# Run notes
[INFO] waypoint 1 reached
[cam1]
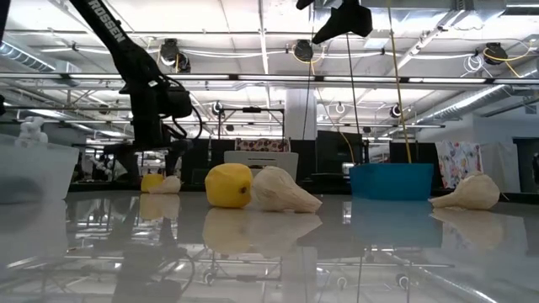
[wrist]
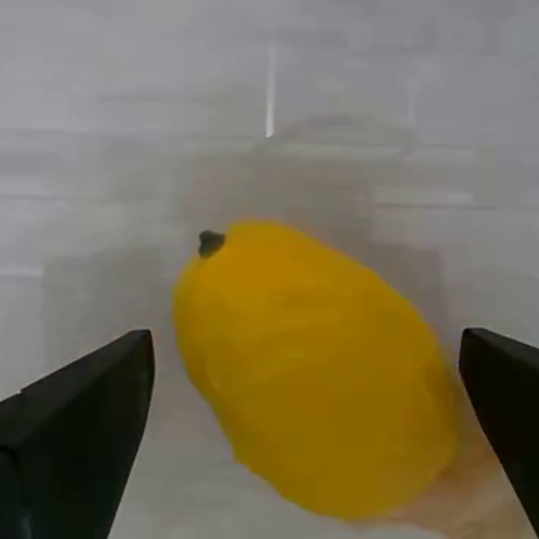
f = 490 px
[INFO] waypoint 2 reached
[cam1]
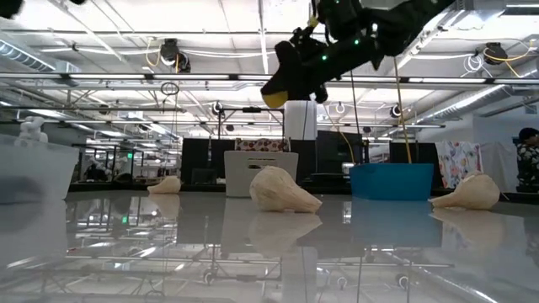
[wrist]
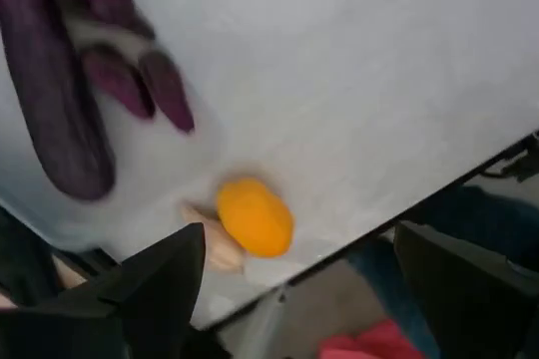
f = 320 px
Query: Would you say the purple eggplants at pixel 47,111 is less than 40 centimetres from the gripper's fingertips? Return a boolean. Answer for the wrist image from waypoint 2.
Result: True
